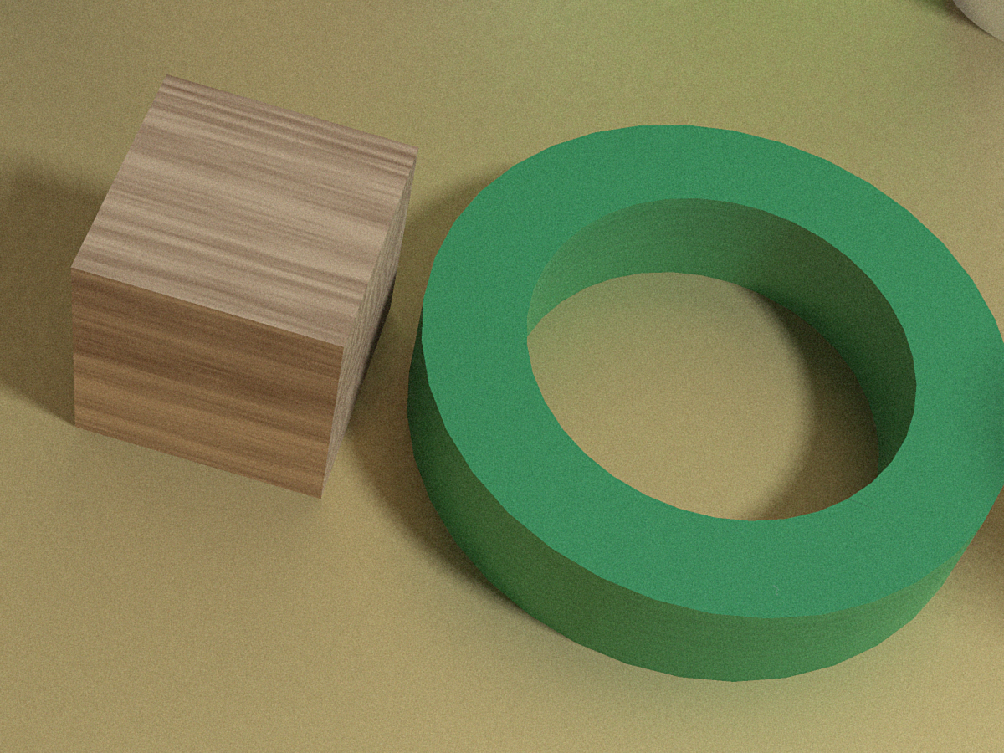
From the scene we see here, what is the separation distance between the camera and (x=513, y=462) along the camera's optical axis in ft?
1.208

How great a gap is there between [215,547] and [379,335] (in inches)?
2.30

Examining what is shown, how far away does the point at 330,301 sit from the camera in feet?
1.155

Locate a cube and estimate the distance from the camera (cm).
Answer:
(238,284), 35.1 cm

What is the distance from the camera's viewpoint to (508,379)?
379 mm

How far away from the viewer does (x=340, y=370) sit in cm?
35.3

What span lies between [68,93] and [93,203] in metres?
0.031

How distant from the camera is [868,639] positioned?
0.380 m

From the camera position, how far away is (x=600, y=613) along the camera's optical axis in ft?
1.199

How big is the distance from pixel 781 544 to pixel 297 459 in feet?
0.294

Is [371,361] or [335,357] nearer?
[335,357]

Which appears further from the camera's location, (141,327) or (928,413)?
(928,413)

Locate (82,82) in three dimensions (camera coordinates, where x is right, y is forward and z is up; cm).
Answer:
(-9.0, 43.8, 6.3)

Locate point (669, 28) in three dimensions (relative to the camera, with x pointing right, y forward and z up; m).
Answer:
(0.039, 0.475, 0.081)

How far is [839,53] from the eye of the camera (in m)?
0.478

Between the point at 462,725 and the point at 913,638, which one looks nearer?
the point at 462,725

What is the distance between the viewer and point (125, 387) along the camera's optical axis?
1.222 ft
